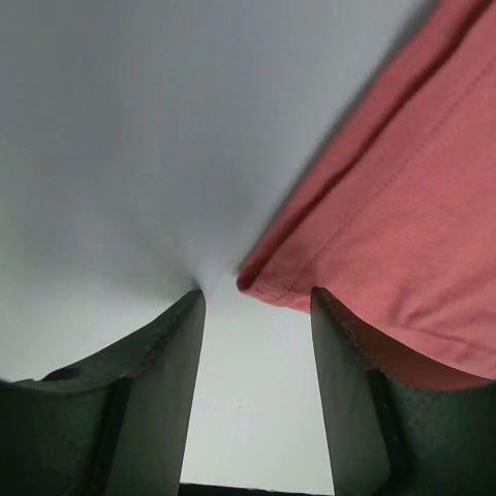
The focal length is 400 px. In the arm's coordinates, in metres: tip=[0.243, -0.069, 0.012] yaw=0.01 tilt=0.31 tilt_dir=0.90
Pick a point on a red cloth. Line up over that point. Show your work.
Red cloth: at (437, 216)
Spot straight below the gripper: (248, 289)
Gap right in the picture ≈ 0.068 m
Gap up in the picture ≈ 0.026 m
Picture right, in the arm's axes = (cos(yaw), sin(yaw)) = (cos(0.01), sin(0.01)) = (1.000, 0.010)
Picture up, in the arm's axes = (-sin(yaw), cos(yaw)) = (-0.010, 1.000)
Move = gap right · picture right + gap up · picture up = 0.068 · (1.000, 0.010) + 0.026 · (-0.010, 1.000) = (0.068, 0.027) m
Goal = tip + move = (0.243, -0.069) + (0.068, 0.027) = (0.311, -0.042) m
Length of the move = √(0.068² + 0.027²) = 0.073 m
Already lined up (within 0.02 m)? 0.073 ≥ 0.02, so no
